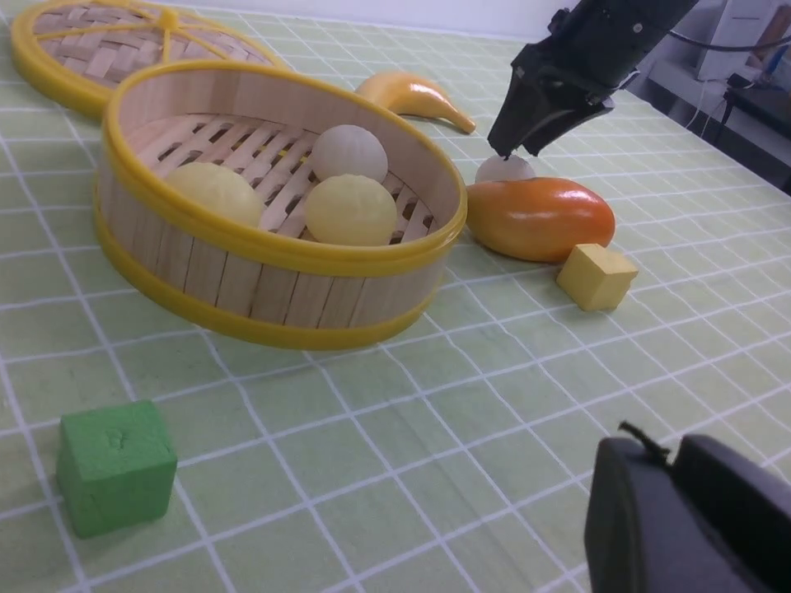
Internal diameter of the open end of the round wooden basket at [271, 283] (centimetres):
21.3
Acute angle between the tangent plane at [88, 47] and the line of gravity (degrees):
75
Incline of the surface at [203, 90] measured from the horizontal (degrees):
88
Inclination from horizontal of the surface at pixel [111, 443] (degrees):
1
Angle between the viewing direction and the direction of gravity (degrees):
56
